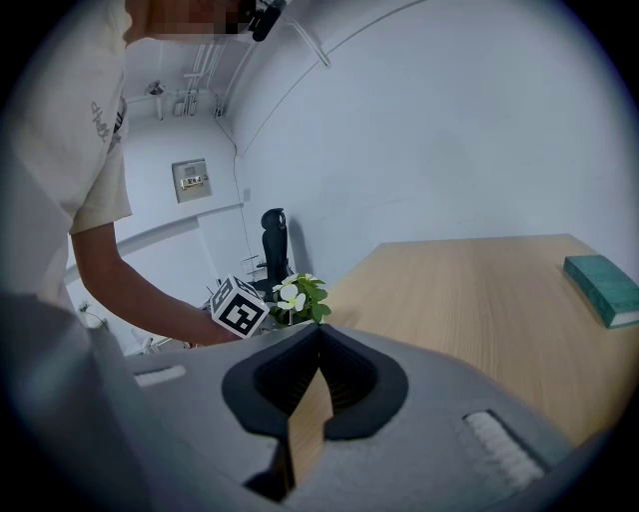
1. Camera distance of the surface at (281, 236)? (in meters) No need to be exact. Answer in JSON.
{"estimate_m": 1.25}
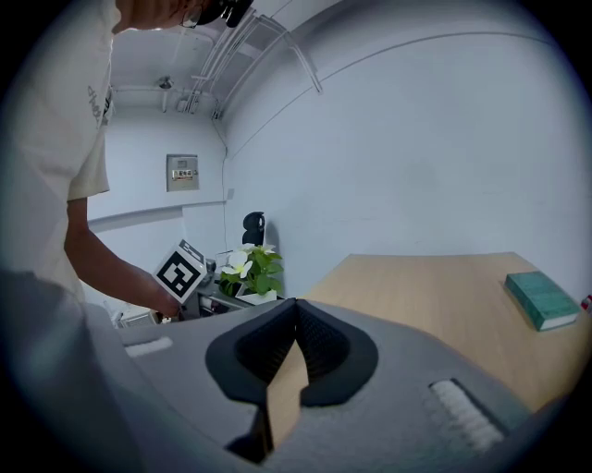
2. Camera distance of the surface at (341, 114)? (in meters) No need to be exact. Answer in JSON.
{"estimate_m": 0.75}
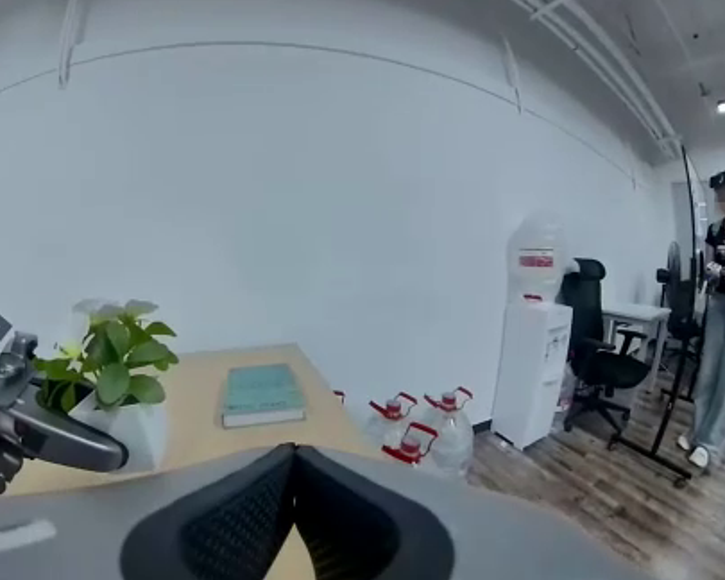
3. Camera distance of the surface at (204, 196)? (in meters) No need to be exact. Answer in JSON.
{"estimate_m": 0.89}
